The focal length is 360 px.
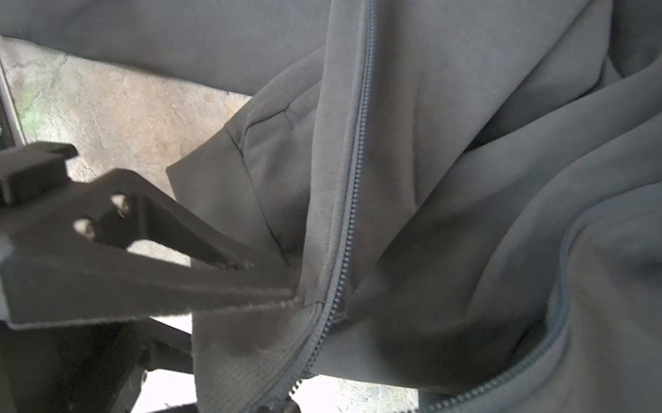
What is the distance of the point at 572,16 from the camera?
0.695 ft

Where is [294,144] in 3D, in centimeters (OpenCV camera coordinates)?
(-2.7, -3.9, 24.2)

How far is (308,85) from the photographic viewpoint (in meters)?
0.247

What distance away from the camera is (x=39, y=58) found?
320 millimetres

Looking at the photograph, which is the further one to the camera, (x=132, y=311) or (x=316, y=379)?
(x=316, y=379)

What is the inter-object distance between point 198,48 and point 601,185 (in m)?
0.284

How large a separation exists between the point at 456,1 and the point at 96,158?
293 millimetres

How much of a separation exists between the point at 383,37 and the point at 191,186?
0.153 metres

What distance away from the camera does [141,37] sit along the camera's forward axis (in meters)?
0.303

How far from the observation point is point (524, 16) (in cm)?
21.2

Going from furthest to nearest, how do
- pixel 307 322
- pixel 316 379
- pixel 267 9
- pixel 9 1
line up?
pixel 9 1 > pixel 267 9 > pixel 316 379 > pixel 307 322

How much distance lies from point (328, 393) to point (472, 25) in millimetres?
221

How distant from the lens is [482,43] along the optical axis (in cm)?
21.0

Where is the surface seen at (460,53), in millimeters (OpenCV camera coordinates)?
(67, -77, 211)

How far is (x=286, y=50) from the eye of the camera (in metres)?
0.276

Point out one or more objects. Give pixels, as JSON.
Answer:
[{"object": "ribbed hem", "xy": [244, 371]}]

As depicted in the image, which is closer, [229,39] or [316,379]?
[316,379]

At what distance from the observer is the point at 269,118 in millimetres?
248
